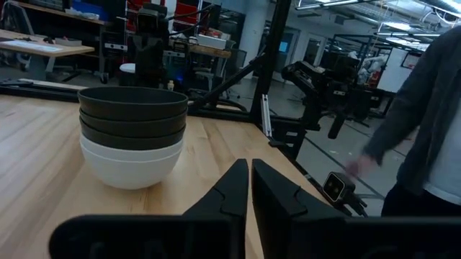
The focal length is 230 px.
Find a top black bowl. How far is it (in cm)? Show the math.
Location: (112, 103)
Edge pixels: (81, 104), (187, 104)
Size in the image = 187 - 81 = 106 px
Real size: about 13.0 cm
Distance from the camera = focal length * real size / size in the image = 230 * 13.0 / 106 = 28.2 cm
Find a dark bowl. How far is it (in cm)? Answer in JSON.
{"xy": [154, 129], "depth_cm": 30.0}
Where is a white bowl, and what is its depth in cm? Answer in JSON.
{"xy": [128, 175], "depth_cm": 31.1}
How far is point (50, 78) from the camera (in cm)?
289.9
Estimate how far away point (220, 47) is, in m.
2.704
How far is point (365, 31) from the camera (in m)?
4.908
